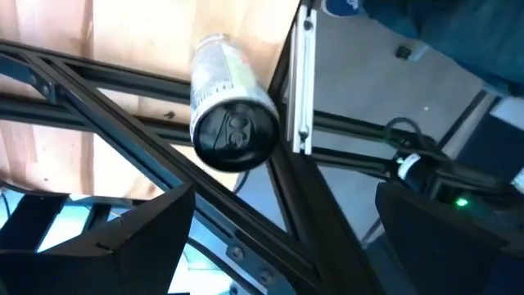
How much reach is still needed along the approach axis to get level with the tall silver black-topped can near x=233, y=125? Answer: Roughly 0.062 m.
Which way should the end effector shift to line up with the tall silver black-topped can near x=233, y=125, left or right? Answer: Left.
